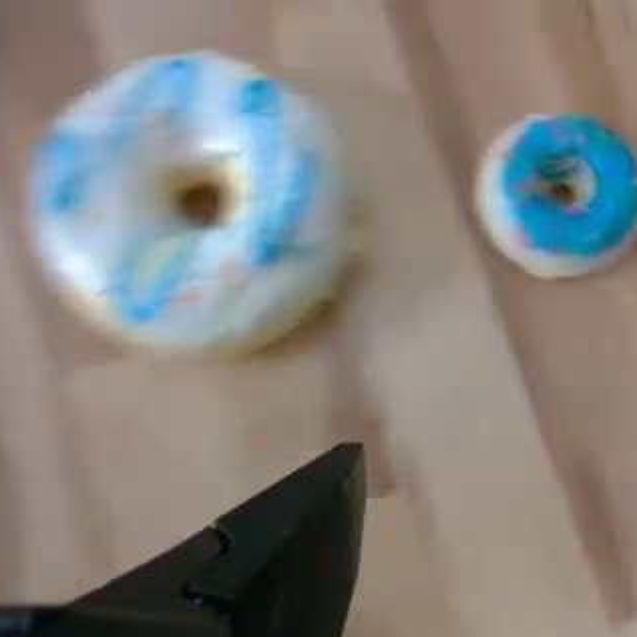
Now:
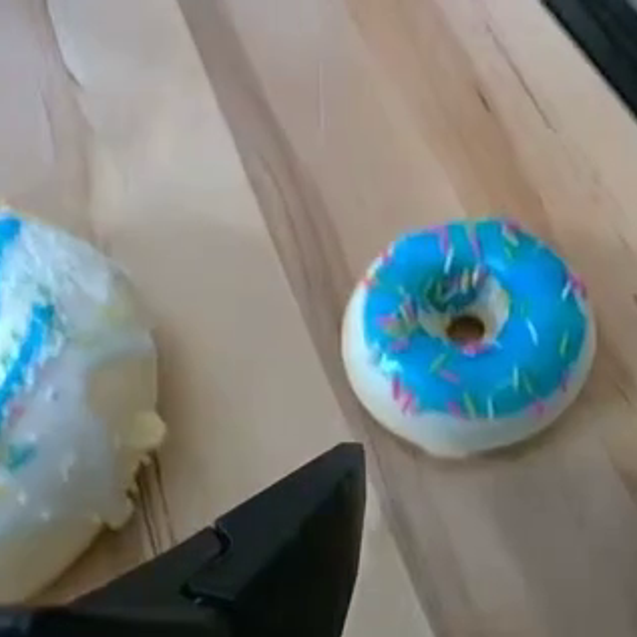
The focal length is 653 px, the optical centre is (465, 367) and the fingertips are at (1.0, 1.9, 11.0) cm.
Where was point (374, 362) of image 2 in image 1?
[506, 213]
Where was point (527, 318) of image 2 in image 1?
[608, 197]
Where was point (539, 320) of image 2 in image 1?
[615, 199]
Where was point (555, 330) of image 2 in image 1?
[623, 206]
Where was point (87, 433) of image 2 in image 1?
[335, 240]
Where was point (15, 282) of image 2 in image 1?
[288, 134]
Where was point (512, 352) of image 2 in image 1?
[595, 218]
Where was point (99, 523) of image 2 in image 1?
[320, 298]
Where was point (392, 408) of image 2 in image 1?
[512, 244]
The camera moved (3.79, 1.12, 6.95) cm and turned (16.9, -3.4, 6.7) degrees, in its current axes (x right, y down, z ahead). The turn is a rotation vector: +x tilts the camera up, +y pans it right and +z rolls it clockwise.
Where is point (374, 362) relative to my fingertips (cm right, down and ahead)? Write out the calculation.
Same point in image 1: (506, 213)
Lens distortion: small
With the camera's turn undone = (506, 213) rotated by (-16.9, 3.4, -6.7) degrees = (537, 402)
Shift in x = 537 − 374 = 163 px
Pixels from centre = 537 − 465 = 72 px
Depth = (focal length × move right − pixels from centre × move ahead) ÷ shift = (653 × 3.79 − 72 × 6.95) ÷ 163 = (2474.87 − 500.4) ÷ 163 = 1974.47 ÷ 163 = 12.1 cm
Right of the camera = (x − centre x) × depth ÷ focal length = (374 − 465) × 12.1 ÷ 653 = -1.7 cm
Down from the camera = (y − centre y) × depth ÷ focal length = (362 − 367) × 12.1 ÷ 653 = -0.1 cm
From the fingertips = (right, down, depth) − fingertips = (-1.7, -0.1, 12.1) − (1.0, 1.9, 11.0) = (-2.7, -2.0, 1.1) cm
Is that point where the fingertips would close? no
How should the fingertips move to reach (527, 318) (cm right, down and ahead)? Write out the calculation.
Same point in image 1: (608, 197)
Lens distortion: small
With the camera's turn undone = (608, 197) rotated by (-16.9, 3.4, -6.7) degrees = (634, 375)
Shift in x = 634 − 527 = 107 px
Pixels from centre = 634 − 465 = 169 px
Depth = (focal length × move right − pixels from centre × move ahead) ÷ shift = (653 × 3.79 − 169 × 6.95) ÷ 107 = (2474.87 − 1174.55) ÷ 107 = 1300.32 ÷ 107 = 12.2 cm
Right of the camera = (x − centre x) × depth ÷ focal length = (527 − 465) × 12.2 ÷ 653 = 1.2 cm
Down from the camera = (y − centre y) × depth ÷ focal length = (318 − 367) × 12.2 ÷ 653 = -0.9 cm
From the fingertips = (right, down, depth) − fingertips = (1.2, -0.9, 12.2) − (1.0, 1.9, 11.0) = (0.2, -2.8, 1.2) cm
Is that point where the fingertips would close? no
